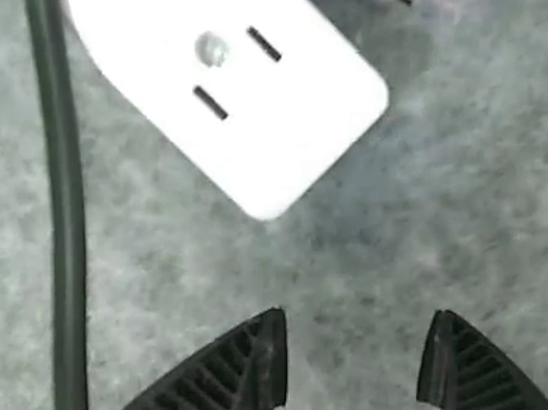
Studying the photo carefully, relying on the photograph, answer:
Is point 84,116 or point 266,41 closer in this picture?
point 266,41

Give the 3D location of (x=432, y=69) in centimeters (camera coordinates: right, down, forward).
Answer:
(3.0, -2.6, 11.8)

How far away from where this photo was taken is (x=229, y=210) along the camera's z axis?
12.5 cm

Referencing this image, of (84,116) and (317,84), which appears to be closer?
(317,84)

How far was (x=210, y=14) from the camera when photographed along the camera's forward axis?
0.324 ft

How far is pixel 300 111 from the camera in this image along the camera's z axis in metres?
0.10

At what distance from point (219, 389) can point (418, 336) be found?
0.05 metres

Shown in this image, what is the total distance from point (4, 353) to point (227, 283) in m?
0.05

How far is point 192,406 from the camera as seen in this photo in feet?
0.33

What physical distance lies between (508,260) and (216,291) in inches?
2.35

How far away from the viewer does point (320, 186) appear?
0.12 metres

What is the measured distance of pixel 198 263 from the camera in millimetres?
128

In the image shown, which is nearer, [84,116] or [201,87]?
[201,87]

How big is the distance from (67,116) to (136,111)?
13mm

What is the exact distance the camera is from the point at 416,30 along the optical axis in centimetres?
11.7

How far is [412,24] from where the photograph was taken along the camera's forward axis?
117mm

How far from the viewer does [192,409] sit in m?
0.10

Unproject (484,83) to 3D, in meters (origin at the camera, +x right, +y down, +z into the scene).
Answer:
(0.040, -0.023, 0.118)

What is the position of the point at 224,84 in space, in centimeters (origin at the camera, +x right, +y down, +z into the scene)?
(-0.7, -1.9, 10.0)

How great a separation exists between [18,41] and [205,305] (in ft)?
0.20

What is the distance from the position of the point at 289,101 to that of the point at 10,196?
6.1cm
